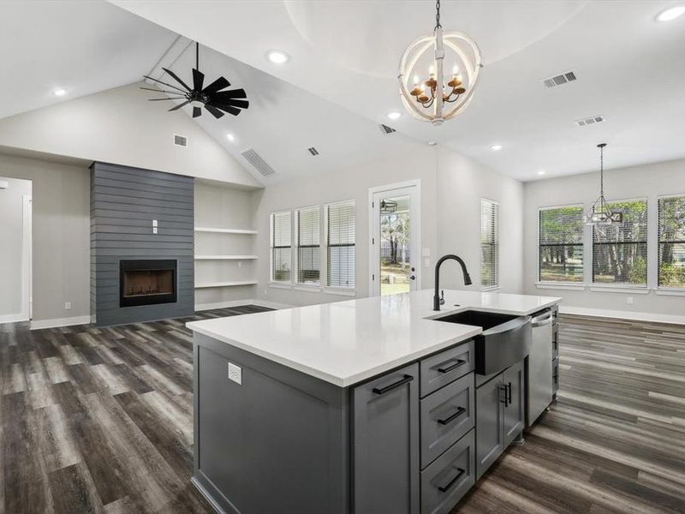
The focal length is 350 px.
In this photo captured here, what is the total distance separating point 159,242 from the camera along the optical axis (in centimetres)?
669

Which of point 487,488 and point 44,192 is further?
point 44,192

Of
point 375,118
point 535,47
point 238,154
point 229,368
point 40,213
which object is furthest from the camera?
point 238,154

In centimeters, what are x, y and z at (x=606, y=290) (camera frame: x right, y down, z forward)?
(523, 67, 699)

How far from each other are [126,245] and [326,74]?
4987 millimetres

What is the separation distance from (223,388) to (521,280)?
7.75 meters

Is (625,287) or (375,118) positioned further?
(625,287)

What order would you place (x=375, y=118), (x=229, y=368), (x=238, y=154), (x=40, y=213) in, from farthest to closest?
(x=238, y=154) > (x=40, y=213) > (x=375, y=118) > (x=229, y=368)

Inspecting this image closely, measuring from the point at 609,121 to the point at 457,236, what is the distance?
2.40m

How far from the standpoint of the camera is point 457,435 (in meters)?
1.66

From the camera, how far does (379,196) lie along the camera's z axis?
6.01 m

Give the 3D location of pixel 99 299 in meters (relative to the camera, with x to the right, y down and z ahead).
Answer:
(-4.18, 0.73, 5.94)

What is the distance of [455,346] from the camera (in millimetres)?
1649

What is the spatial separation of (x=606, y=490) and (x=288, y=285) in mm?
6466

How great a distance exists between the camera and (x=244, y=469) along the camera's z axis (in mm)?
1538

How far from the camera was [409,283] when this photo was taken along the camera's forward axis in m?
5.66

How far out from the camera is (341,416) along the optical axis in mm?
1116

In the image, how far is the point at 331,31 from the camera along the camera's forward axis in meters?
3.08

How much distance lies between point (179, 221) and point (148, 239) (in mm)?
688

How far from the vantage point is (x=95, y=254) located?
5944mm

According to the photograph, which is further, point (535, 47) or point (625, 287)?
point (625, 287)

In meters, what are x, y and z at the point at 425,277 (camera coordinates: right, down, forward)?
(1.28, 0.31, 5.43)

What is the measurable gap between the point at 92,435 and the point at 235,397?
1.63m
